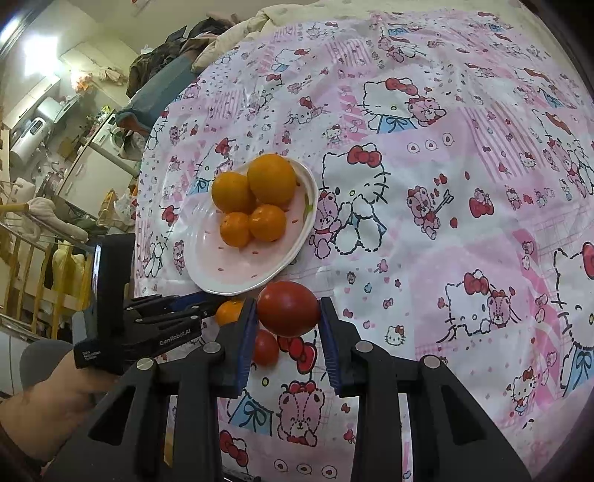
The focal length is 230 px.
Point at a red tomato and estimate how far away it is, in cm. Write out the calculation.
Pixel: (287, 307)
Endpoints: (257, 309), (318, 307)
Size in pixels = √((318 − 257)² + (309 − 307)²) = 61 px
Actual size ≈ 2.9 cm
Distance = focal length × actual size ÷ size in pixels = 230 × 2.9 ÷ 61 = 10.9 cm
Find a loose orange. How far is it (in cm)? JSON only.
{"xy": [229, 311], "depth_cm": 21.5}
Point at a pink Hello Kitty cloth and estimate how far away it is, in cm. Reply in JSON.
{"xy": [426, 185], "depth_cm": 19.0}
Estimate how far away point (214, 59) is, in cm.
59.9
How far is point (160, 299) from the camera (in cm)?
23.2
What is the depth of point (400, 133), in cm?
22.2
